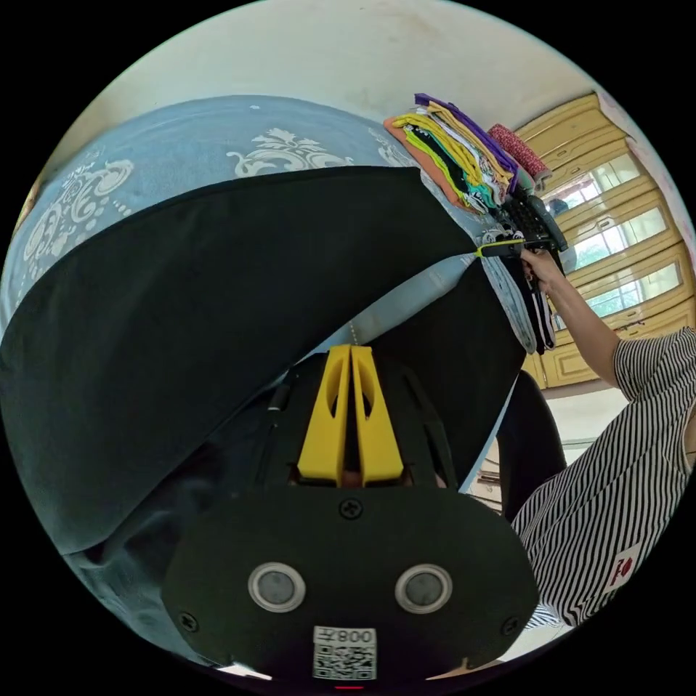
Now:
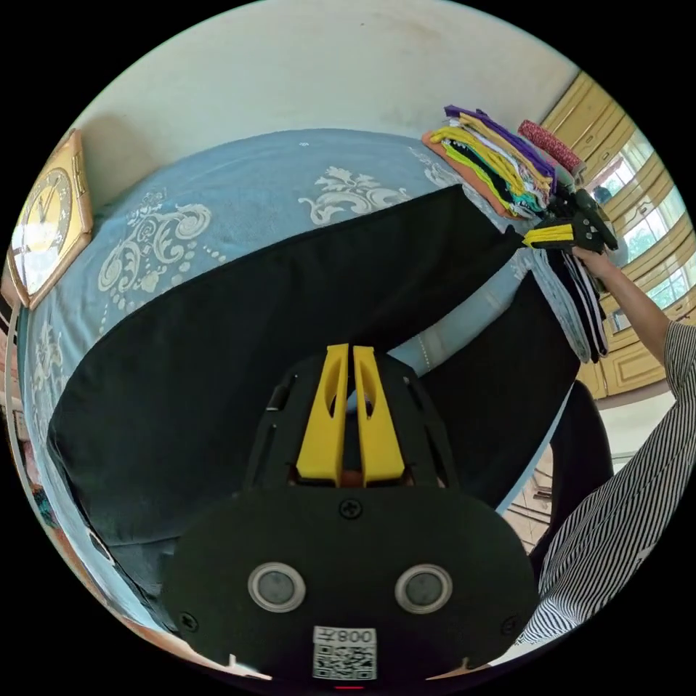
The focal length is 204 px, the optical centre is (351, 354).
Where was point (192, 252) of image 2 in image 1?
[102, 208]
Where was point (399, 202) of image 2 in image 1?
[340, 166]
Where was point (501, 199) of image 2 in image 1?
[455, 188]
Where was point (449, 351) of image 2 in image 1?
[383, 328]
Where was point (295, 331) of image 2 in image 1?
[183, 293]
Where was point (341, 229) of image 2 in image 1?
[268, 183]
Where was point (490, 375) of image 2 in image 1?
[432, 359]
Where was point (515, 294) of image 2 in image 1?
[460, 277]
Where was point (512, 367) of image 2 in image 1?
[457, 351]
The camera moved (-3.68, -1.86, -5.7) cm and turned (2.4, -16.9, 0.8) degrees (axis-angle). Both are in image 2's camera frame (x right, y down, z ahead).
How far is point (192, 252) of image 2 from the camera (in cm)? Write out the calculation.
In image 1: (102, 208)
Lens distortion: too large to triangulate
Depth by eye ≈ 23.5 cm
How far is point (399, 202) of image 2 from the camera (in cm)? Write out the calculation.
In image 1: (340, 166)
Lens distortion: too large to triangulate
Depth by eye ≈ 35.9 cm
